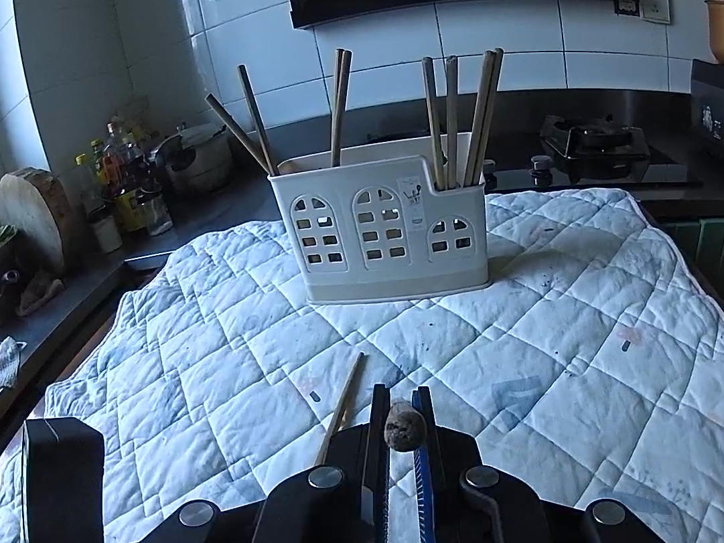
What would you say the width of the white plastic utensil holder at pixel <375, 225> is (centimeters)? 18.7
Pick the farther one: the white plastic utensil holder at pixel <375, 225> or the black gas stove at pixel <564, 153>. black gas stove
